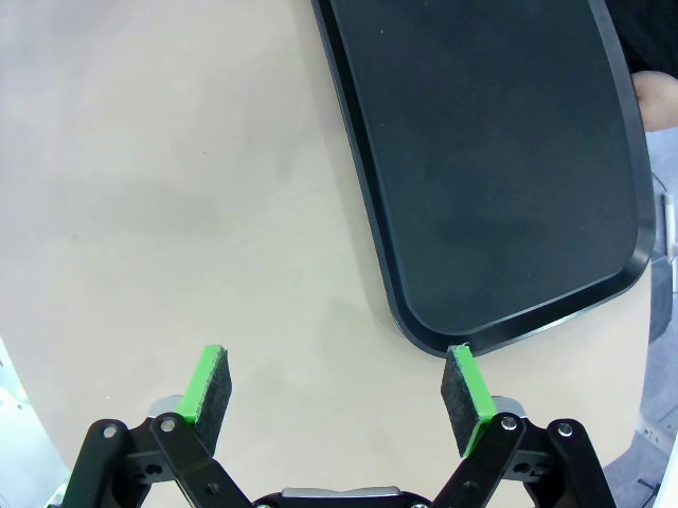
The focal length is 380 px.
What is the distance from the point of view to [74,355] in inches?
9.64

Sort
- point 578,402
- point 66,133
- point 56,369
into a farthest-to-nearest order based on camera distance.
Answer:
point 578,402 > point 56,369 > point 66,133

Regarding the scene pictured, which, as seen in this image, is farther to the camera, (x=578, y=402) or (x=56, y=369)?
(x=578, y=402)

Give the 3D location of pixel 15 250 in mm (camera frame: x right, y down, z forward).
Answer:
(-257, -10, 224)

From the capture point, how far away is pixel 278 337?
259 mm

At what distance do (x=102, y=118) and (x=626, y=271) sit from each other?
0.44 metres

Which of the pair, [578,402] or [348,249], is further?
[578,402]

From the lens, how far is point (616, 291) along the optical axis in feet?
0.89

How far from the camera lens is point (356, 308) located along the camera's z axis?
0.26 meters

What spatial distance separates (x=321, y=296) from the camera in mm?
257

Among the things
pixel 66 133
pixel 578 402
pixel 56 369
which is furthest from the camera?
pixel 578 402

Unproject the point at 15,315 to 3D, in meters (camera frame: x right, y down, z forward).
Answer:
(-0.270, 0.044, 0.233)

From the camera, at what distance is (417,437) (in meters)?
0.29

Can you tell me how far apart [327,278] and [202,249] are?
86 mm

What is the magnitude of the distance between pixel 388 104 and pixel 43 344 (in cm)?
32.2

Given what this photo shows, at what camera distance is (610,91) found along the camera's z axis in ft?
0.82

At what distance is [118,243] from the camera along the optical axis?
235 millimetres

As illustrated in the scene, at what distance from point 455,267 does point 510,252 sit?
46mm

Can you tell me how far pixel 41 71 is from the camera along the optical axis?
20.3cm

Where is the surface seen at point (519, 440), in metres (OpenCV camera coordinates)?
(0.044, 0.044, 0.081)

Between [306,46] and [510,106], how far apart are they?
150 millimetres

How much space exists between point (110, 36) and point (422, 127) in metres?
0.23
